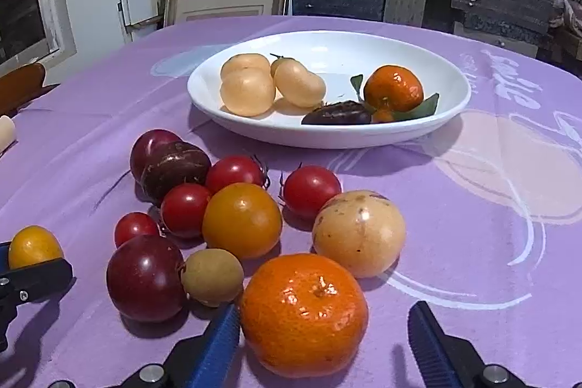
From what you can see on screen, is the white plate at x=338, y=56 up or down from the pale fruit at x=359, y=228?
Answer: Up.
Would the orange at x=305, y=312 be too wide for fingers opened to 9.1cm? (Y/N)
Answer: N.
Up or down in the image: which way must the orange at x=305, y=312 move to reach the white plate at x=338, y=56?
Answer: Up.
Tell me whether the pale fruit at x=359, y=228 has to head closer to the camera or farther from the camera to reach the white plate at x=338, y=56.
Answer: Farther.
